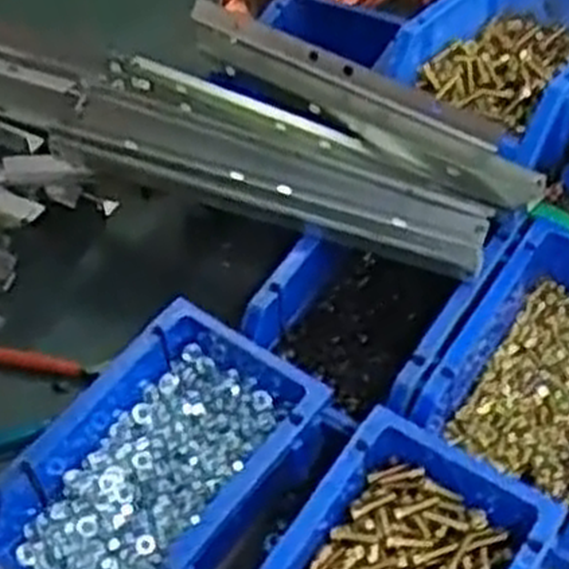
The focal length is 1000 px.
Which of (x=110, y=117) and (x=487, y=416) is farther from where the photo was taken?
(x=110, y=117)

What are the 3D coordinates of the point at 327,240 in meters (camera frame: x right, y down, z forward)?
(0.024, -0.024, 0.543)

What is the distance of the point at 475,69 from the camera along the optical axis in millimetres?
590

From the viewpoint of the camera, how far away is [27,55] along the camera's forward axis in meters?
0.660

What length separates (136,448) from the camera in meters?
0.506

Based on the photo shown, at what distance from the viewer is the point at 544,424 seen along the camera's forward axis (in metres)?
0.516

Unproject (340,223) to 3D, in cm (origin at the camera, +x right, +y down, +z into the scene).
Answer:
(3.1, -3.3, 53.8)

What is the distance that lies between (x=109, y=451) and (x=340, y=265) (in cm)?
17.2

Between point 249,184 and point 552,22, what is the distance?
0.764 ft

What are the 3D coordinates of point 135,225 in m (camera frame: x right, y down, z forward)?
(-0.099, -0.039, 0.659)

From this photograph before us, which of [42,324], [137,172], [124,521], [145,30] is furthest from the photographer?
[145,30]

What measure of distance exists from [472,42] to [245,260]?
0.638 feet

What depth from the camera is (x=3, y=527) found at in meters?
0.475

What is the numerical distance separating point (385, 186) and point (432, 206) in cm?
2.8

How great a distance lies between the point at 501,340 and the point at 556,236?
64 millimetres

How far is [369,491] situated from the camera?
478 mm

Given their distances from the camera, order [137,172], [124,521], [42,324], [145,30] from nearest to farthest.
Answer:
[124,521] → [137,172] → [42,324] → [145,30]

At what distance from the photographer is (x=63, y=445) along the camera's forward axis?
1.629 ft

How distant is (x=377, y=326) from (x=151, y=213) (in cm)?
18.3

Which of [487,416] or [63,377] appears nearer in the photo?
[487,416]

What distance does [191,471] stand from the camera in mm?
504

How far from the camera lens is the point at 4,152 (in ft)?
1.977

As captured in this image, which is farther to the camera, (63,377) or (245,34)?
(245,34)
